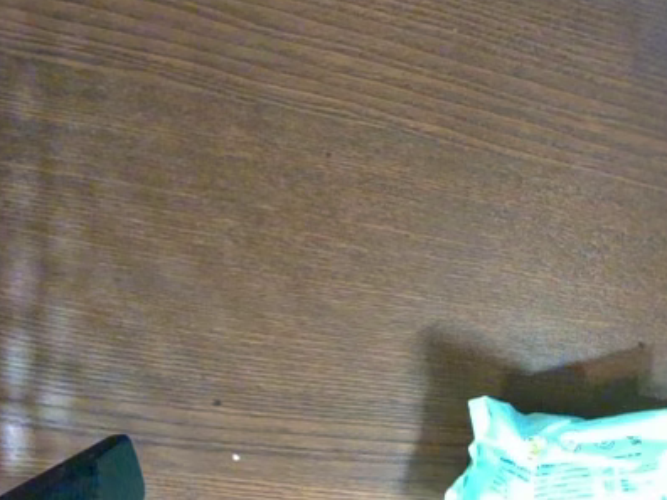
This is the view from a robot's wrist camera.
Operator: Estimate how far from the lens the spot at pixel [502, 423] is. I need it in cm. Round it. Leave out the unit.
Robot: 23
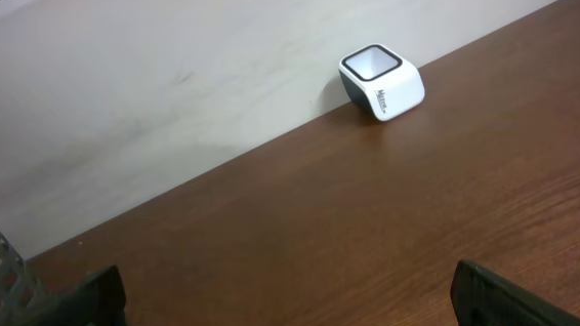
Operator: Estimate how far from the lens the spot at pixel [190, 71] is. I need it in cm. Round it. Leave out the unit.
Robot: 56
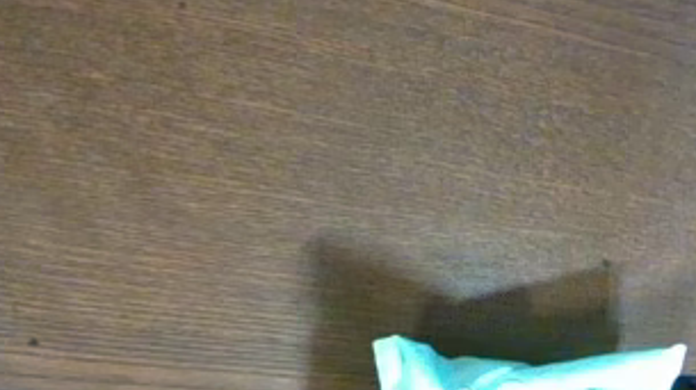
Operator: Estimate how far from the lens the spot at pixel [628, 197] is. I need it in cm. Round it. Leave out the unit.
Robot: 29
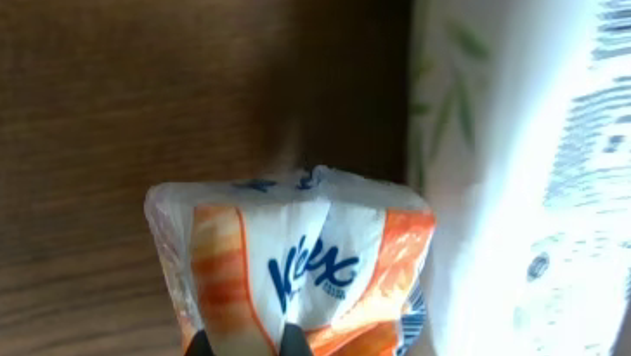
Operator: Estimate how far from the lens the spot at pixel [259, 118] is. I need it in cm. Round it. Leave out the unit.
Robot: 13
